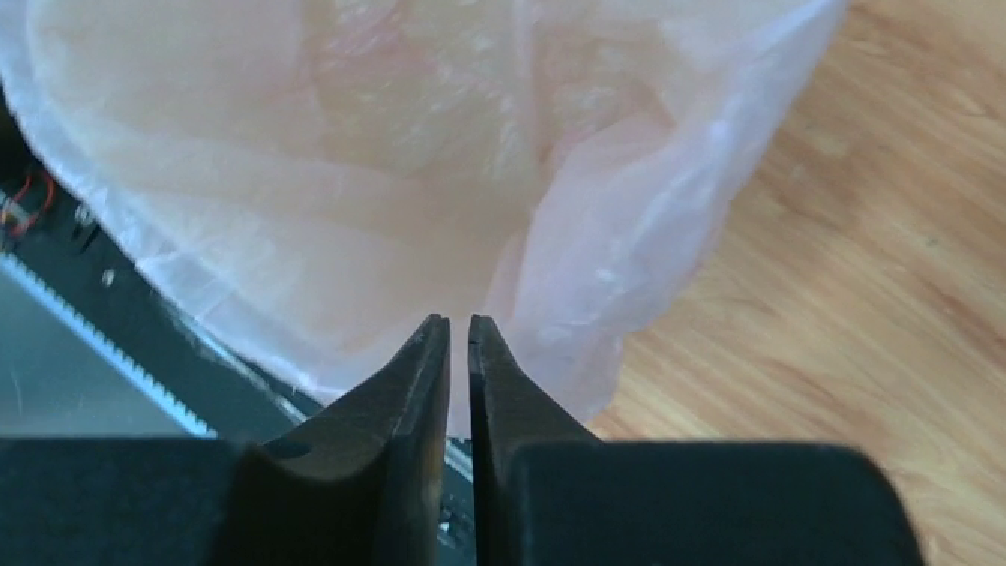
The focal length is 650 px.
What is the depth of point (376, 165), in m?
0.366
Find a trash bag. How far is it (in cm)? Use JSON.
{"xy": [400, 104], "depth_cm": 36.6}
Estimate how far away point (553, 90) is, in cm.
35.7
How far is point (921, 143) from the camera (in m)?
0.399
